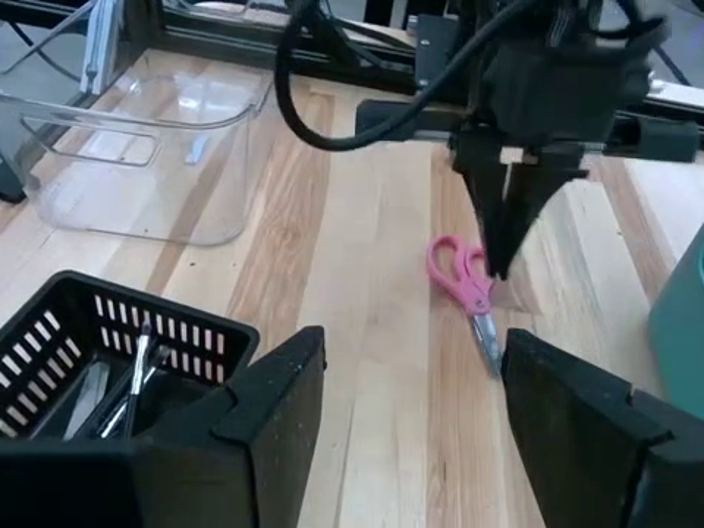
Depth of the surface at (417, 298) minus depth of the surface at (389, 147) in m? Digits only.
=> -0.123
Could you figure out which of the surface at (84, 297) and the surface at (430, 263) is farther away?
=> surface at (430, 263)
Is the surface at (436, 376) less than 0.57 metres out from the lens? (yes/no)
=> Yes.
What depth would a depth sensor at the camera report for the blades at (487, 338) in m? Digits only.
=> 0.320
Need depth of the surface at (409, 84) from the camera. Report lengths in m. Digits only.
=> 0.521
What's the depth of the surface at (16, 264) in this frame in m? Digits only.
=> 0.313
